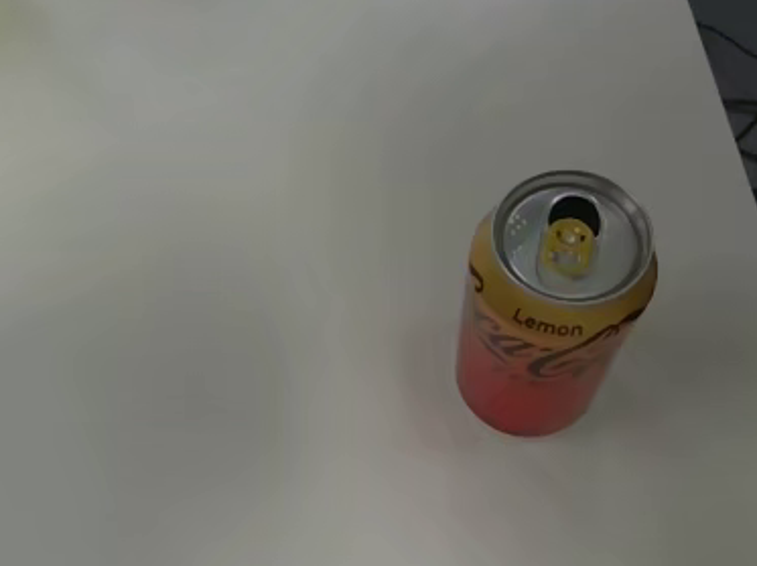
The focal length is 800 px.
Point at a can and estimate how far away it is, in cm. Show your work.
Position in the image: (548, 289)
Edge pixels: (468, 255), (621, 344)
Size in the image = sqrt((621 - 468)^2 + (344 - 255)^2) = 177 px
Real size: about 6.3 cm
Depth = focal length * real size / size in the image = 800 * 6.3 / 177 = 28.5 cm
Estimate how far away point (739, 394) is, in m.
0.369
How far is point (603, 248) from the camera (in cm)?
27.1
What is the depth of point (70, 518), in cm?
37.3
